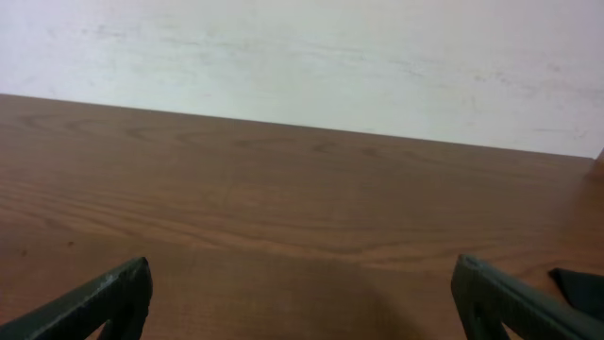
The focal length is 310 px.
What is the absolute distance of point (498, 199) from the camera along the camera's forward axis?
0.444 metres

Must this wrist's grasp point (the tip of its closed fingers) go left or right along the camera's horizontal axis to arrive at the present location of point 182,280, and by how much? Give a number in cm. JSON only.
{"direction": "left", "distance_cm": 10.8}

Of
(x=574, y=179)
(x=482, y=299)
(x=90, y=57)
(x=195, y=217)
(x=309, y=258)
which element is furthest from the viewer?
(x=90, y=57)

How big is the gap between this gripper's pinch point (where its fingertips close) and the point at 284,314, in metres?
0.190

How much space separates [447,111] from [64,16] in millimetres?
710

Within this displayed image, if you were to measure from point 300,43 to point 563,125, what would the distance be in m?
0.508

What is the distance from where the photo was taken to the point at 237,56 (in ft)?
1.790

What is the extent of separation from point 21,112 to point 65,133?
0.461 feet

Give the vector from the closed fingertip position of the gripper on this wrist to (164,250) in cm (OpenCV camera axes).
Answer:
(-13.6, 4.8, 21.4)

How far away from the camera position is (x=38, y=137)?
483 millimetres

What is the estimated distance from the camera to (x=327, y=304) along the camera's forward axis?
27.4 centimetres

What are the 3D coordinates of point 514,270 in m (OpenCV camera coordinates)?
(0.233, 0.110, 0.327)

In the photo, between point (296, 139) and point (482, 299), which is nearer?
point (482, 299)

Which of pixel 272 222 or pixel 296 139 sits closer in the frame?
pixel 272 222

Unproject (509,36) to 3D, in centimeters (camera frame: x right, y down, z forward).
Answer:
(34.3, -21.6, 49.5)

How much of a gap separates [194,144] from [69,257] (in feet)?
0.824

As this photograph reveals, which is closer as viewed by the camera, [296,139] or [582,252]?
[582,252]

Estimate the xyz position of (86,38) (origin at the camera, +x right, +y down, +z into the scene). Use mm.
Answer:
(-387, -237, 552)

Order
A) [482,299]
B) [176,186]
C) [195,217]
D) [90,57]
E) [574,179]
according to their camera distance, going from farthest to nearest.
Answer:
[90,57] → [574,179] → [176,186] → [195,217] → [482,299]

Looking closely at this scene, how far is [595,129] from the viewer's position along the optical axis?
1.849 feet

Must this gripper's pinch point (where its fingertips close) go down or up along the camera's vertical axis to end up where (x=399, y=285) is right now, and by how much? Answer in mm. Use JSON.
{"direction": "down", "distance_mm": 80}

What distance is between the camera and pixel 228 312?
10.20 inches

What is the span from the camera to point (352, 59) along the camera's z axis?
0.531 m

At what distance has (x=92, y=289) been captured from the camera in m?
0.071

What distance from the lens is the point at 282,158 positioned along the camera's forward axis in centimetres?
49.1

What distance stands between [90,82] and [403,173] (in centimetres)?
61.0

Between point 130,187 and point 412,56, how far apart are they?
482 mm
